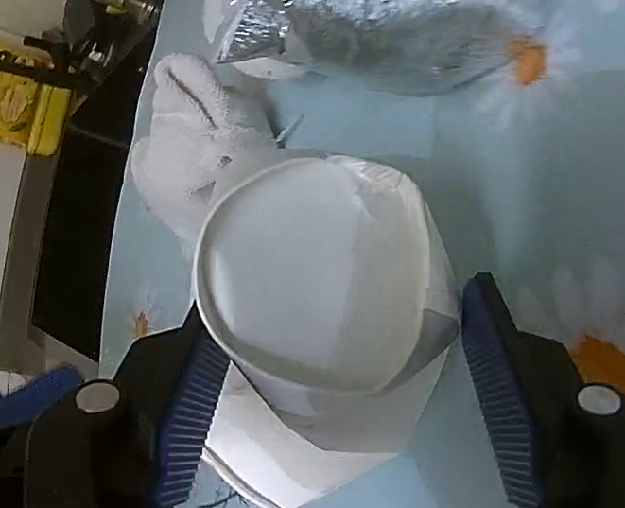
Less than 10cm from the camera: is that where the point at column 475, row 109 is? Nope
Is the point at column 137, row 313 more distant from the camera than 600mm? Nope
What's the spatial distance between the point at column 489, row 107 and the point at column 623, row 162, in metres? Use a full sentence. Taking depth into account, the point at column 489, row 107 and the point at column 623, row 162 are 0.05m apart.
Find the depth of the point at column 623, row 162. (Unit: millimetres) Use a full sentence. The point at column 623, row 162 appears at a camera distance of 126mm.
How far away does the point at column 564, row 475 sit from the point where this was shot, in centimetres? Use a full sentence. In this image, the depth of the point at column 564, row 475 is roughly 7cm.
